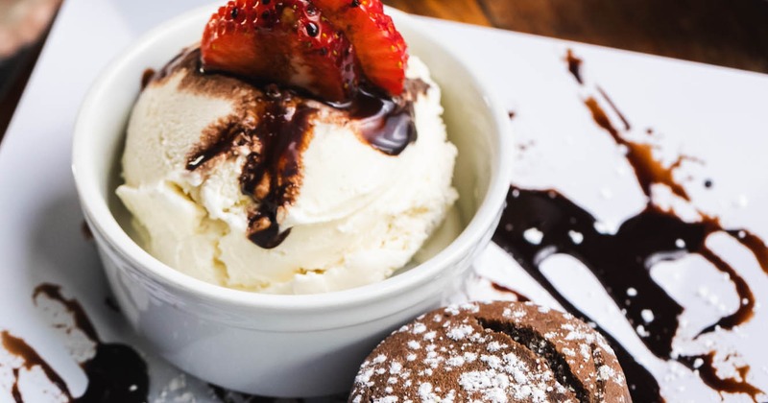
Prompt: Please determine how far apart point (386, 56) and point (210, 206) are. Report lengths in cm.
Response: 4.3 cm.

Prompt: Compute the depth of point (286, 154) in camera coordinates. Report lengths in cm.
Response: 24.5 cm.

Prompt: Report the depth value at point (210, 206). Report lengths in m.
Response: 0.245 m.

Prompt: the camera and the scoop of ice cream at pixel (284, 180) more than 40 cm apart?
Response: No.

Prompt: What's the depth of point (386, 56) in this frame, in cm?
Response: 25.0 cm.

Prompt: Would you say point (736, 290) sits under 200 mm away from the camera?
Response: No.

